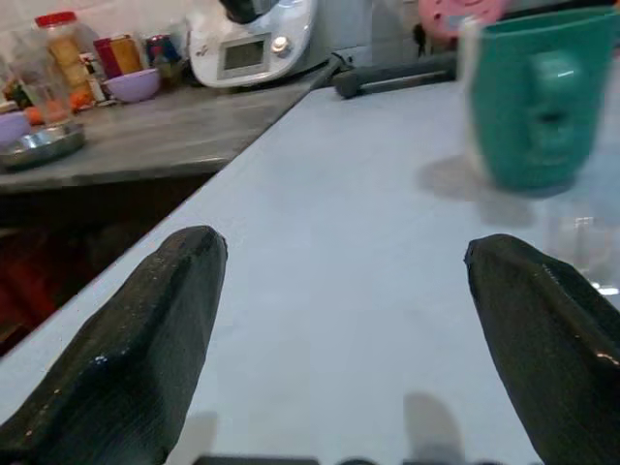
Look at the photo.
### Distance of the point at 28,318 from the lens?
95 cm.

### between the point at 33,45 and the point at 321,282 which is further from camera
The point at 33,45.

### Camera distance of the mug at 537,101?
20 cm.

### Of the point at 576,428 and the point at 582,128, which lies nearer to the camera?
The point at 576,428.

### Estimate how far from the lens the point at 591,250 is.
19 cm.

